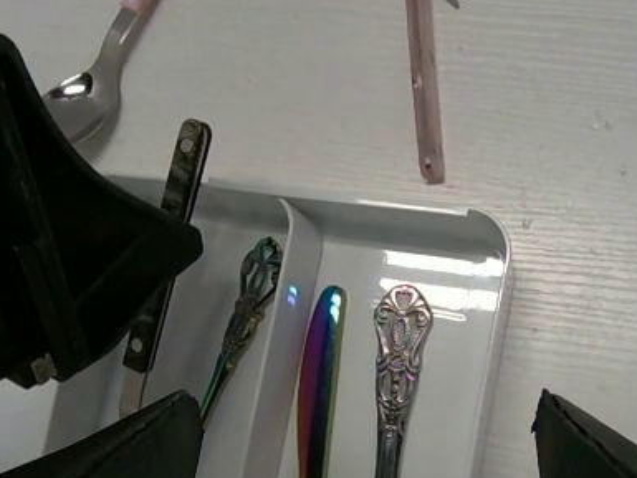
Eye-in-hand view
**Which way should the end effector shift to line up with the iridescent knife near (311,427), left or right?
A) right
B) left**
B

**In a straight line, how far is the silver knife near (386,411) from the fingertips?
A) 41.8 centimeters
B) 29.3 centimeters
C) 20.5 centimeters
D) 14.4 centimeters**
D

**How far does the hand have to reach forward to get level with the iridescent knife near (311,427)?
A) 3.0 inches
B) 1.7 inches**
A

